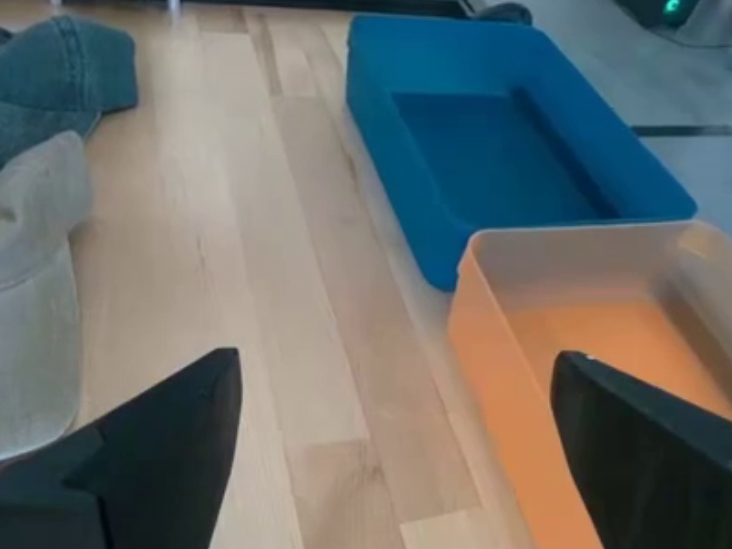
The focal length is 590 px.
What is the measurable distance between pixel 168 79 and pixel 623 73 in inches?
106.16

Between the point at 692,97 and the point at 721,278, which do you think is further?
the point at 692,97

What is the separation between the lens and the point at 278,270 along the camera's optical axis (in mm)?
380

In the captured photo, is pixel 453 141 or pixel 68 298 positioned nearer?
pixel 68 298

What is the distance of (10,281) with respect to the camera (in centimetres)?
26.9

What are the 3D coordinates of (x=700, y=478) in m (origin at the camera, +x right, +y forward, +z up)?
(0.039, 0.070, -0.024)

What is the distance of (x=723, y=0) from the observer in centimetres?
340.3

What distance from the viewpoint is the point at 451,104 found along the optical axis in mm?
555

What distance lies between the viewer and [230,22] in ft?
1.887

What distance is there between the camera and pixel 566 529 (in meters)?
0.264

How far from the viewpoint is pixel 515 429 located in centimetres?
29.9

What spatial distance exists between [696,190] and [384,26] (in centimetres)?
210.2

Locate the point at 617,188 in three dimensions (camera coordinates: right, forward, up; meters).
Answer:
(0.193, 0.465, 0.066)

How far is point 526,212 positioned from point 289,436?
27.1 cm

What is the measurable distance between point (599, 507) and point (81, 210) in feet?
1.080

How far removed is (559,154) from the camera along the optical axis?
52.4 cm

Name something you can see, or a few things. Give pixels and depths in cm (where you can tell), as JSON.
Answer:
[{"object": "blue bin", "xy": [510, 146], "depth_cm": 52.8}, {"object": "orange bin", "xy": [634, 365]}]

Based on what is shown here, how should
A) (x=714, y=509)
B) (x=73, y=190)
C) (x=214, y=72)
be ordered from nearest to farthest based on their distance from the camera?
(x=714, y=509) < (x=73, y=190) < (x=214, y=72)
